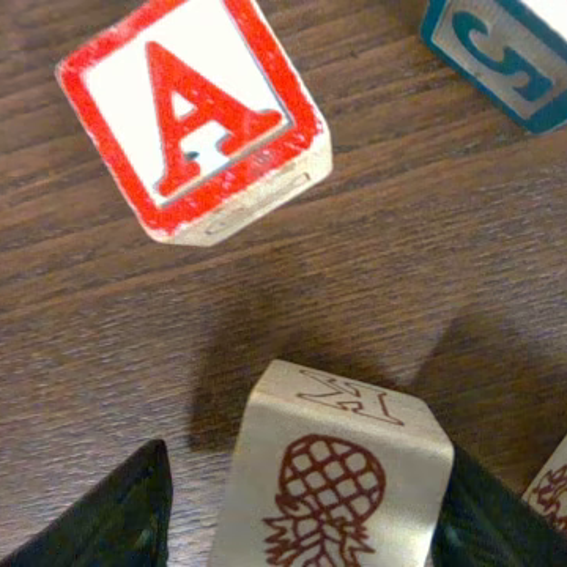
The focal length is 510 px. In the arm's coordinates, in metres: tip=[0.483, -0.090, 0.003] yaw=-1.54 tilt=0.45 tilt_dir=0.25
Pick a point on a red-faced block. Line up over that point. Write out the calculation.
Red-faced block: pixel (186, 93)
Spot straight below the gripper: (296, 466)
Offset right in the image ≈ -0.014 m
Offset up in the image ≈ 0.062 m
Image right, in the arm's axes = (cos(yaw), sin(yaw)) = (cos(-1.54), sin(-1.54)) = (0.031, -1.000)
Image up, in the arm's axes = (-sin(yaw), cos(yaw)) = (1.000, 0.031)
Move = offset right × image right + offset up × image up = -0.014 × (0.031, -1.000) + 0.062 × (1.000, 0.031) = (0.062, 0.016) m
New position = tip + move = (0.483, -0.090) + (0.062, 0.016) = (0.545, -0.074) m
Distance to move = √(0.062² + 0.016²) = 0.064 m
Already lined up (within 0.02 m)? 0.064 ≥ 0.02, so no
